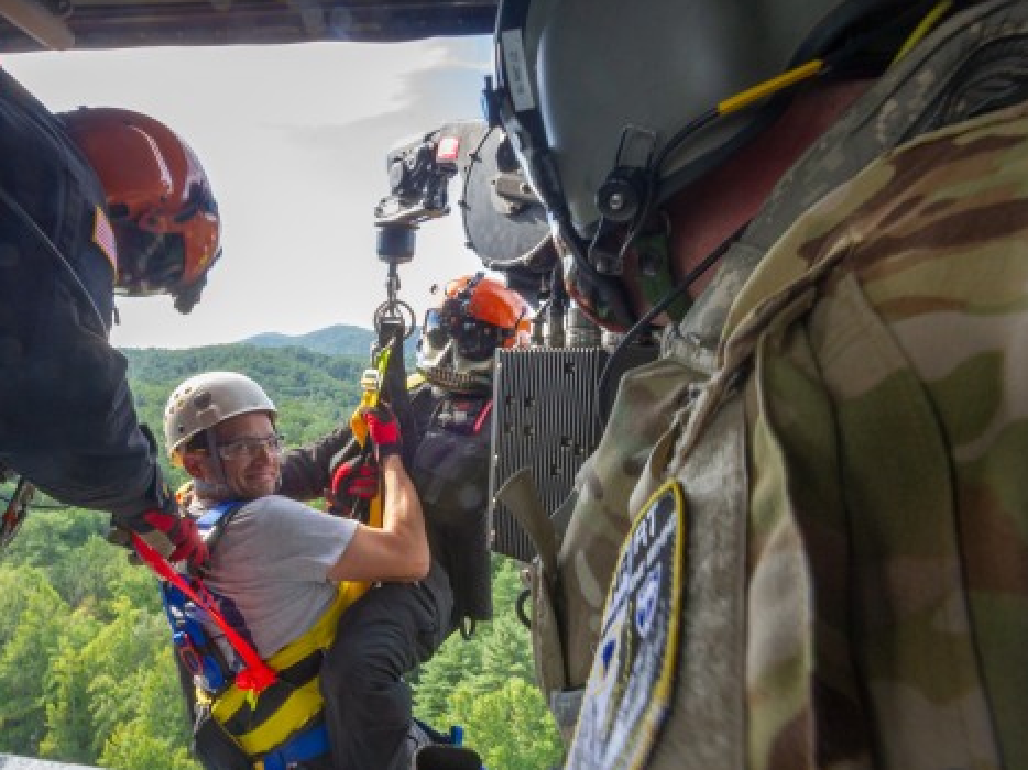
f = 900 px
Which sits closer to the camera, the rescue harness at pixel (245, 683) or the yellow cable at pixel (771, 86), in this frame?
The yellow cable
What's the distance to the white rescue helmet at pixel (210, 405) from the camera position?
193.9 centimetres
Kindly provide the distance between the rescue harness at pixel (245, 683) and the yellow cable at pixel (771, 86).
146.0 centimetres
